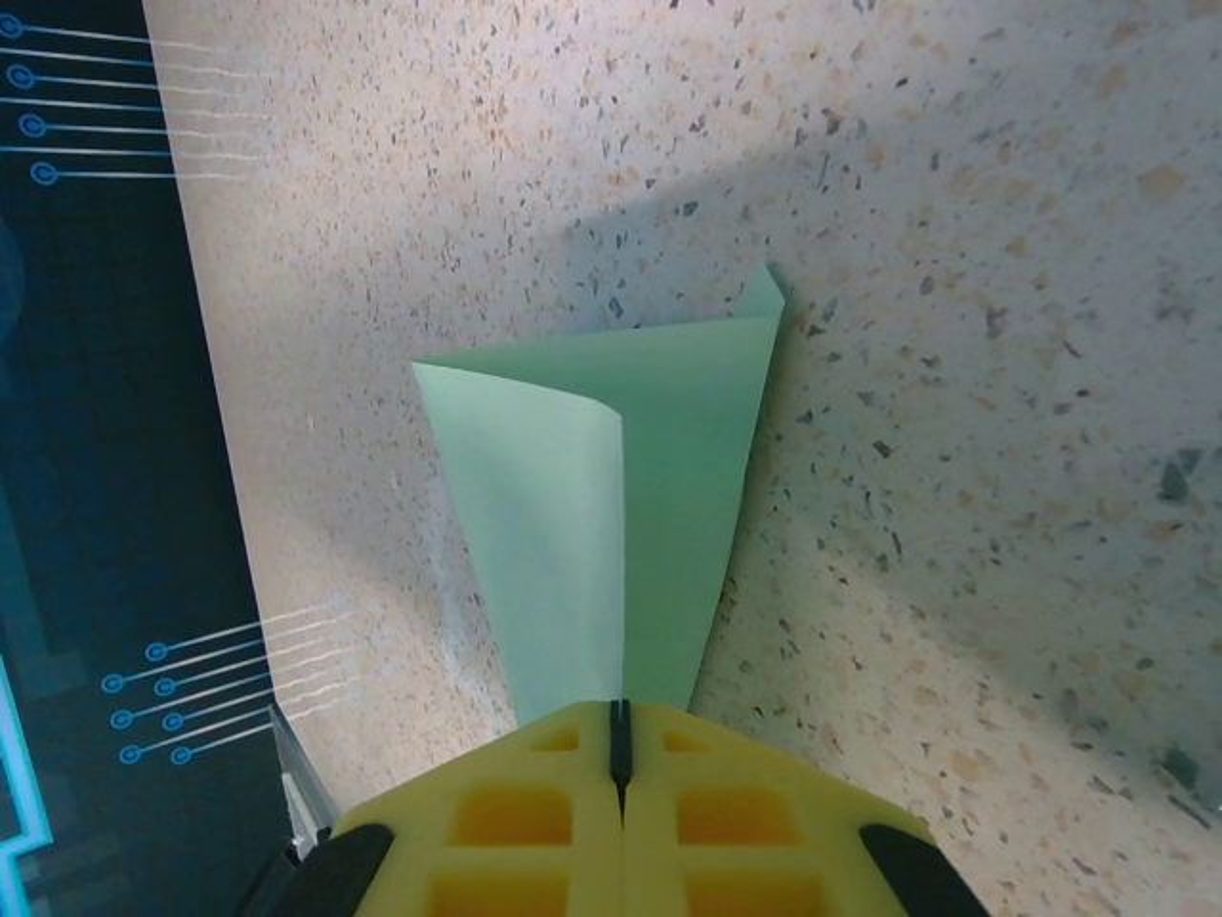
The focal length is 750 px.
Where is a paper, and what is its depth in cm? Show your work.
Location: (596, 449)
Edge pixels: (599, 335), (692, 687)
Span in pixels = √((692 - 599)² + (687 - 335)²) = 364 px
Actual span ≈ 7.1 cm
Distance from the camera = focal length · actual span / span in pixels = 750 · 7.1 / 364 = 14.6 cm
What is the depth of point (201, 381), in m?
0.702
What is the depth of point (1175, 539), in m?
0.077
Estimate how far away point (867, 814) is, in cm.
6.3
